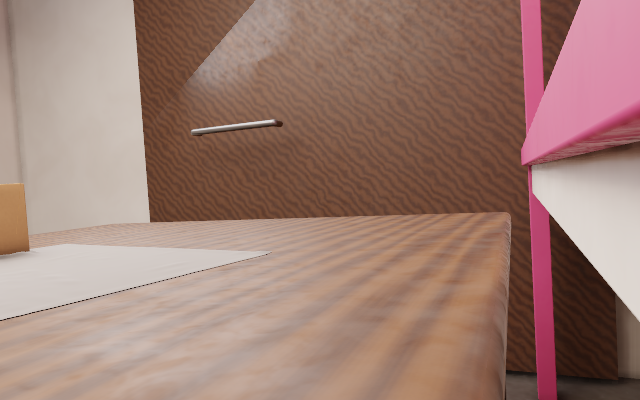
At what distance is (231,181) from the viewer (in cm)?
234.3

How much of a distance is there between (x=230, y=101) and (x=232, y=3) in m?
0.471

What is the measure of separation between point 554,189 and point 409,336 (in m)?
0.539

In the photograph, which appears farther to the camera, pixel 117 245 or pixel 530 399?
pixel 530 399

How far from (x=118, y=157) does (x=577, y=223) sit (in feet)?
8.760

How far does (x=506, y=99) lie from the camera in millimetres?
1839

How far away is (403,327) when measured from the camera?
33.8 centimetres

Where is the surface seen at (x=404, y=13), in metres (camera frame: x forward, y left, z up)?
(1.969, -0.355, 0.783)

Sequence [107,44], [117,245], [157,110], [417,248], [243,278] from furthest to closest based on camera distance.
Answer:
[107,44]
[157,110]
[117,245]
[417,248]
[243,278]

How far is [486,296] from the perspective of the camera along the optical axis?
408 millimetres

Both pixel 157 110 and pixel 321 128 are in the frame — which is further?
pixel 157 110

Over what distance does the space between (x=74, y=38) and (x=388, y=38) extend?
6.387ft

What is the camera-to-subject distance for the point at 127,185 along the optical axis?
2.706m

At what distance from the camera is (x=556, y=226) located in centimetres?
179.8

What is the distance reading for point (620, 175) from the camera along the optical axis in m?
0.280

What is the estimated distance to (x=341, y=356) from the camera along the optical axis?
0.290 metres

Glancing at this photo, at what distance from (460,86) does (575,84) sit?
5.856ft

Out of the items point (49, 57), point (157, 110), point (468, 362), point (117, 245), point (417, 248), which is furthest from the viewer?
point (49, 57)

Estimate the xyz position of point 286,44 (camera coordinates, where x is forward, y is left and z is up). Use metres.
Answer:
(2.183, 0.156, 0.725)

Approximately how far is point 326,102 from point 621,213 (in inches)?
74.96

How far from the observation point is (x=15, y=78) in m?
3.009

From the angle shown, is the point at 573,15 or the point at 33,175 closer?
the point at 573,15

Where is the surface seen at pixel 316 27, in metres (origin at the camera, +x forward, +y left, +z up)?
(2.122, 0.016, 0.781)
